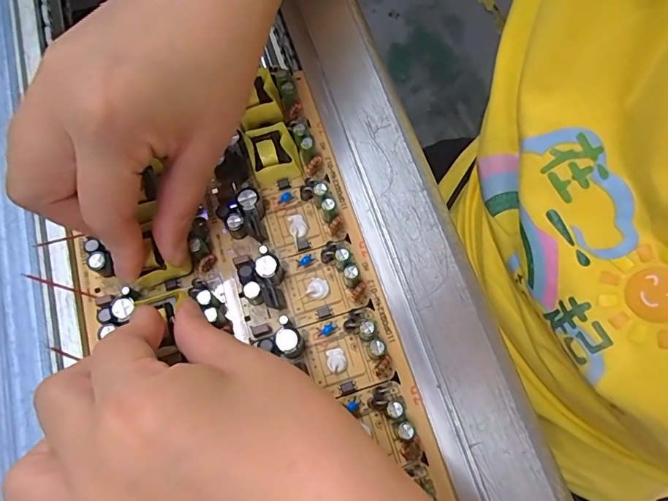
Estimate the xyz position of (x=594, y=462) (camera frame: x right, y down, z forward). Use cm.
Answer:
(21.0, 17.1, 36.9)

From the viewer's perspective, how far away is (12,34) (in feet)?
0.936

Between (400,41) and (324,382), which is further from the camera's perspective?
(400,41)

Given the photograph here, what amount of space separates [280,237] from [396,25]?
1228mm

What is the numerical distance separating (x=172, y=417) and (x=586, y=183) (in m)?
0.234

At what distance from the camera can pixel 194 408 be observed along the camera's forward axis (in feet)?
0.445

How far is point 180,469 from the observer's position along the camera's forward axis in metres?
0.129

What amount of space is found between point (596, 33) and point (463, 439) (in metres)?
0.207

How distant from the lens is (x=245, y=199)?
0.775 ft

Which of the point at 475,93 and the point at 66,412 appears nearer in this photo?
the point at 66,412

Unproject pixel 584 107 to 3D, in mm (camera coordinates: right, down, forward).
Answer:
(132, -75, 243)

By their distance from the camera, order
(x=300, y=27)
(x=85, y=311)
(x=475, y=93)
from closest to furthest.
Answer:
(x=85, y=311) < (x=300, y=27) < (x=475, y=93)

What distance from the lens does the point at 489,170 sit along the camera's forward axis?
303 mm

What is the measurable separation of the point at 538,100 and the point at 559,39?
1.22 inches

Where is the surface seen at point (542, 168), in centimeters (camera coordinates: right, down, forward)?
(11.6, -4.6, 25.6)

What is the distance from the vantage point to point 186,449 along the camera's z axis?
13.0 cm

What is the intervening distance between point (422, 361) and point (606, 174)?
142 millimetres

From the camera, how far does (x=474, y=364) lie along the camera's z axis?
8.45 inches

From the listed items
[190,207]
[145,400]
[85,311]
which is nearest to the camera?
[145,400]

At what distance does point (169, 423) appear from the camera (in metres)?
0.131

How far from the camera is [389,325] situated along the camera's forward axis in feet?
0.758

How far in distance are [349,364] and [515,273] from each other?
5.55 inches

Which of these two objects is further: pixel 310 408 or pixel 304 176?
pixel 304 176
